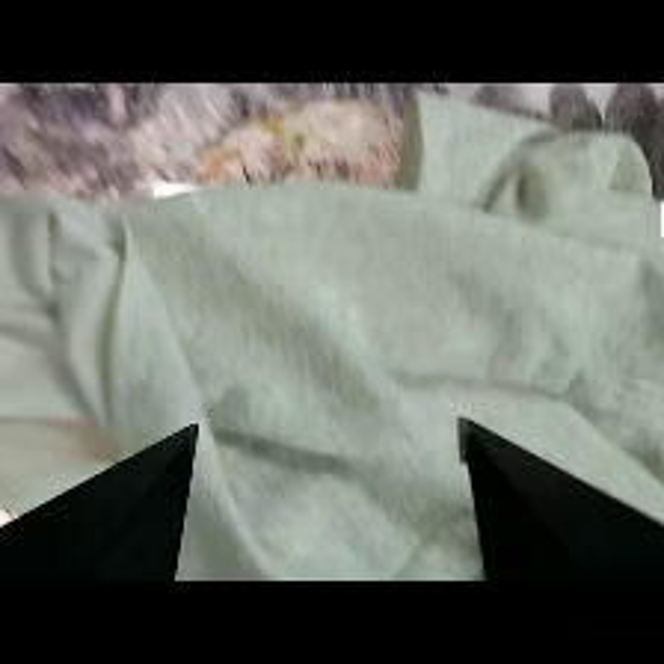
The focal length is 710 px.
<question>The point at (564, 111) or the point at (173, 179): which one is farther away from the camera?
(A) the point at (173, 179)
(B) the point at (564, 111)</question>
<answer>(B)</answer>
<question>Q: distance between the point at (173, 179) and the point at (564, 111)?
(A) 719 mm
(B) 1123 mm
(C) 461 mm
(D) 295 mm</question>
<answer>(D)</answer>
